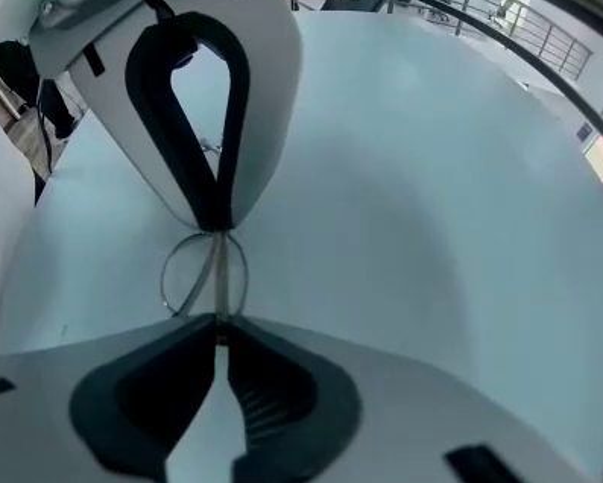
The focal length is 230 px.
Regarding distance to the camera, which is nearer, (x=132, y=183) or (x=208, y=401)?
(x=208, y=401)

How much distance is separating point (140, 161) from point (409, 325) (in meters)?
0.183

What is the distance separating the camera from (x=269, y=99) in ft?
0.307

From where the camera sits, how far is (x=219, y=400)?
11.4 cm

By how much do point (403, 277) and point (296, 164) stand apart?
117mm

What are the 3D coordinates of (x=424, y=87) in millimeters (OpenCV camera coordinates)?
(184, -199, 276)

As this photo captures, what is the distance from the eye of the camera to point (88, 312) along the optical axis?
11.6 cm

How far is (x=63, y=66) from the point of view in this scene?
0.052 meters

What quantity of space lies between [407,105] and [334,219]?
0.193 m

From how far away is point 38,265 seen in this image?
0.117m

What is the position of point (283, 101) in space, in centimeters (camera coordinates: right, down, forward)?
(-0.5, -6.5, 9.6)

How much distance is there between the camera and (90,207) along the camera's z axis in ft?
0.485

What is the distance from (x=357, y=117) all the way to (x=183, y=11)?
20.0cm

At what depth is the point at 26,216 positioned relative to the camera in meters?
0.130

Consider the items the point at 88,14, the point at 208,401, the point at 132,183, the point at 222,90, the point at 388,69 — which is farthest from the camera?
the point at 388,69

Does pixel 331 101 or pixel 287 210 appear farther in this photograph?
pixel 331 101

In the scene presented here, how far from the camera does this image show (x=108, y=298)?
123 millimetres

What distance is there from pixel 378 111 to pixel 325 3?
3.703 ft

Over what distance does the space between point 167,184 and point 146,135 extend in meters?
0.027

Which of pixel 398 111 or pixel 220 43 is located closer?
pixel 220 43

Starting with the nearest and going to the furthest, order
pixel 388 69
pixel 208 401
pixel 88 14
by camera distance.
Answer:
1. pixel 88 14
2. pixel 208 401
3. pixel 388 69

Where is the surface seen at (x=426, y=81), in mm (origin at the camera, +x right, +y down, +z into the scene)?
(196, -217, 286)

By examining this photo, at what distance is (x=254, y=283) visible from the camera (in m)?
0.145
